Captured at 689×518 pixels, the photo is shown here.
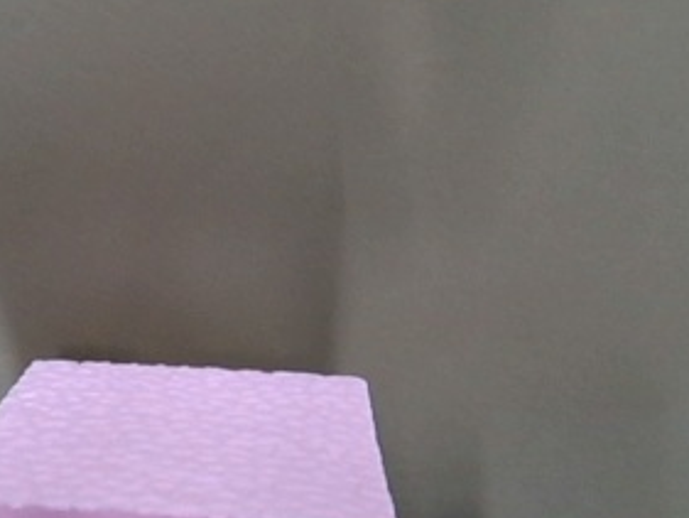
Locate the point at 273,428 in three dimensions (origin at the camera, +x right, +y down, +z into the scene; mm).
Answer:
(-11, 26, 145)

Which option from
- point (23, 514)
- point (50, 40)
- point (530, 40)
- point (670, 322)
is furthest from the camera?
point (670, 322)

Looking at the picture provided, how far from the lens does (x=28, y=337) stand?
7.09 inches

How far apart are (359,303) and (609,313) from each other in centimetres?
5.7

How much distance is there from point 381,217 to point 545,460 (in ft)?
0.229

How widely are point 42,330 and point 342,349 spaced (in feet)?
0.200

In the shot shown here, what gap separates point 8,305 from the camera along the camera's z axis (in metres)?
0.177

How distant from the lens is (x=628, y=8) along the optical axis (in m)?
0.198

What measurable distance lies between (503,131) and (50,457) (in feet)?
0.377

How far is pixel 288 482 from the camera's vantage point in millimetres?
126

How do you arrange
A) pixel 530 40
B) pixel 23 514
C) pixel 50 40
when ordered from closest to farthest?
pixel 23 514, pixel 50 40, pixel 530 40

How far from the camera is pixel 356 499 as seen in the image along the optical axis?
0.407 feet

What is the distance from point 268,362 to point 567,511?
0.266 feet

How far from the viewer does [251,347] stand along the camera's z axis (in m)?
0.194

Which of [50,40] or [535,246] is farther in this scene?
[535,246]

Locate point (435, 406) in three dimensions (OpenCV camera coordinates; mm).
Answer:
(19, 32, 209)

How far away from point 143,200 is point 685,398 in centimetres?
13.1

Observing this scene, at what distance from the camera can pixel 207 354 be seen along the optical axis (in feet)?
0.628

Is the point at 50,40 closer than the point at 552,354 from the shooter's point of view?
Yes

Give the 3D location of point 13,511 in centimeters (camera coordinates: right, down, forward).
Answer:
(-3.9, 3.0, 10.9)

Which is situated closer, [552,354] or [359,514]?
[359,514]

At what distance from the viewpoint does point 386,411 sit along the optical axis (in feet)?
0.674

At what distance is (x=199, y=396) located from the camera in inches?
6.09
